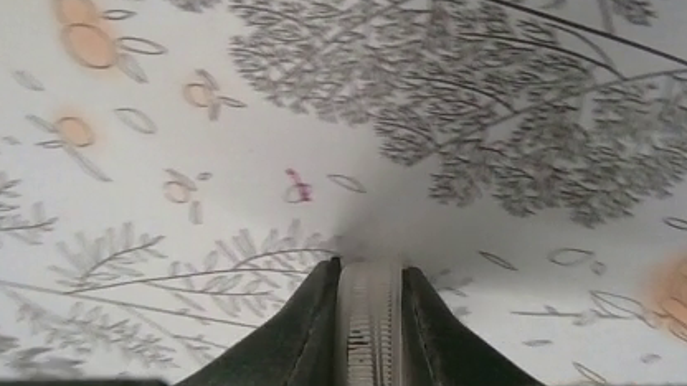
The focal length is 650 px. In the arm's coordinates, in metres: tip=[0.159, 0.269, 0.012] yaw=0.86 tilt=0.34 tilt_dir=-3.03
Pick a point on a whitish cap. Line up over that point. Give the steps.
Whitish cap: at (370, 353)
Spot straight below the gripper: (369, 275)
Error right in the image ≈ 0.007 m
Error up in the image ≈ 0.002 m
Image right, in the arm's axes = (cos(yaw), sin(yaw)) = (cos(0.86), sin(0.86)) = (0.652, 0.758)
Image up, in the arm's axes = (-sin(yaw), cos(yaw)) = (-0.758, 0.652)
Move = error right * image right + error up * image up = 0.007 * (0.652, 0.758) + 0.002 * (-0.758, 0.652) = (0.003, 0.007) m
Target = tip + move = (0.159, 0.269) + (0.003, 0.007) = (0.162, 0.276) m
Distance to move = sqrt(0.003^2 + 0.007^2) = 0.008 m
Already lined up (within 0.02 m)? 0.008 < 0.02, so yes
